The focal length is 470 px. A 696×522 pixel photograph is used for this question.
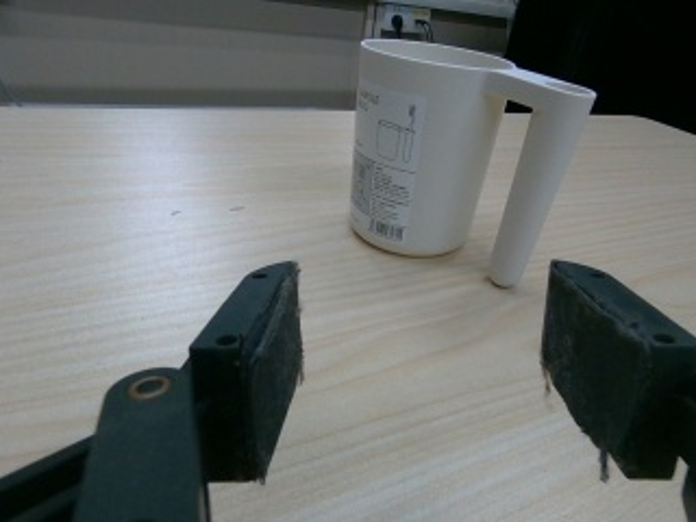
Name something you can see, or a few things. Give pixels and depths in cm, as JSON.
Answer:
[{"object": "printed label", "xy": [390, 166], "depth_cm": 22.4}, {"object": "cup", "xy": [420, 153], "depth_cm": 21.5}, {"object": "straight handle", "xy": [536, 183], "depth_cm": 19.8}]

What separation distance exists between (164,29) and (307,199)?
1391mm

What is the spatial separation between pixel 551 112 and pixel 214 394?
17.0cm

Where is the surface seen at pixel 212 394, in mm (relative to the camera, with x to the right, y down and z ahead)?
(-20, 20, 71)

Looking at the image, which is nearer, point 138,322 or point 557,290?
point 557,290

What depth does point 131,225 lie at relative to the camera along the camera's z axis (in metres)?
0.246

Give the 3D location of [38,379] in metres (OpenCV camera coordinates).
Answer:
(-0.097, 0.037, 0.155)

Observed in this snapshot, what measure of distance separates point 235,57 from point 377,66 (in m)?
1.471

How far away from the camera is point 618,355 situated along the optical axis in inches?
2.83

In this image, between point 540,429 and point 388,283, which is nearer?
point 540,429

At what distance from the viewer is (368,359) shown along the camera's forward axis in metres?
0.178

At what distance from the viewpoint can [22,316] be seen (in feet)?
0.586

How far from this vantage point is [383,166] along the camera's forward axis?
0.226 metres

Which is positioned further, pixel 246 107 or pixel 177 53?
pixel 246 107

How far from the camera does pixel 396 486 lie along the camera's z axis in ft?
0.445

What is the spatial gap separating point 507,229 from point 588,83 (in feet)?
4.416

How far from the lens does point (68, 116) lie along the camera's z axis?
1.237 feet

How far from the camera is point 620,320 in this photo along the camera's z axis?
73 millimetres
